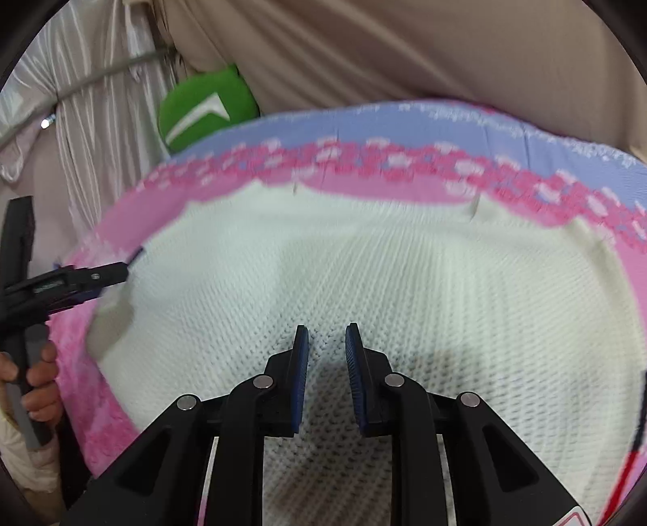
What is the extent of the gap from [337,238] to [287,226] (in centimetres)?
5.2

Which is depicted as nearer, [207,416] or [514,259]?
[207,416]

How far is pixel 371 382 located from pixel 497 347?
74mm

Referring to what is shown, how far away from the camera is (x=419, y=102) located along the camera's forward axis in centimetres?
37.9

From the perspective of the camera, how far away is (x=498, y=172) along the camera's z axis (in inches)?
9.44

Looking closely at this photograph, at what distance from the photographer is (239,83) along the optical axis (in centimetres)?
55.0

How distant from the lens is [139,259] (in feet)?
0.68

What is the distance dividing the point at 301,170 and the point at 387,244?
0.710 ft

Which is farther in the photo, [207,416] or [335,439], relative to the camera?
[335,439]

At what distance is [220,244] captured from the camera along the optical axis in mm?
209

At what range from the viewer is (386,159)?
30.0cm

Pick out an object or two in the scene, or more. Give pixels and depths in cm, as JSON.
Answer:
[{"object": "sweater", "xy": [404, 263], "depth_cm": 15.2}]

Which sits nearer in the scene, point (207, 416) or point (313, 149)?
point (207, 416)

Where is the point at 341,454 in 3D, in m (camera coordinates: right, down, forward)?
(0.008, 0.080, 0.089)

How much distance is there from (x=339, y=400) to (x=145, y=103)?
943mm

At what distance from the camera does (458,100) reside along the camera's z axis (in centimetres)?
38.0

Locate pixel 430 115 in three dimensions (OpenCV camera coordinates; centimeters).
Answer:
(18.7, -27.2, 34.7)

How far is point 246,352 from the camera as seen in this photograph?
0.13m
